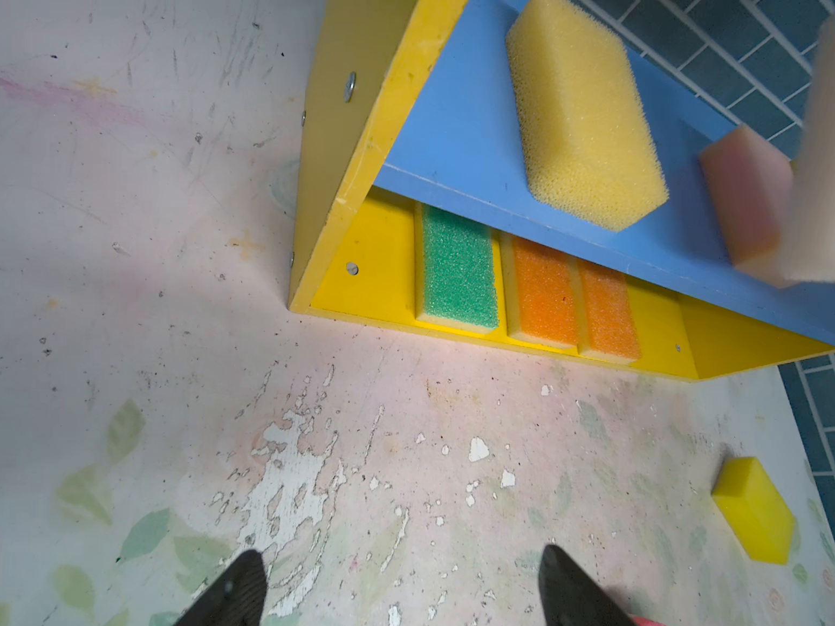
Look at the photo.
If someone denied that the green sponge located at (x=457, y=300) is farther from the camera than the yellow sponge located at (x=590, y=153), would they be wrong or right? Answer in JSON.
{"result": "wrong"}
When listing objects in order starting from the image's left edge, does the orange sponge located at (x=536, y=268) come before or after the gripper? Answer in JSON.
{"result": "after"}
If the green sponge located at (x=457, y=300) slid steadily leftward across the picture while the yellow sponge located at (x=590, y=153) stayed put, would their side-to-side gap shrink at first? Answer in JSON.
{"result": "no"}
If the camera focused exactly on the green sponge located at (x=457, y=300), would the yellow sponge located at (x=590, y=153) be blurred because it lies in front of the focus or behind the focus? Answer in JSON.
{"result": "in front of the focus"}
If I poke the yellow sponge located at (x=590, y=153) on its left side, will it slide toward the centre of the photo? Answer in JSON.
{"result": "no"}
Does nudging the green sponge located at (x=457, y=300) on its left side, as the camera sees it, move it farther or closer, relative to the pink sponge located at (x=748, y=171)? Answer in JSON.
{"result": "closer"}
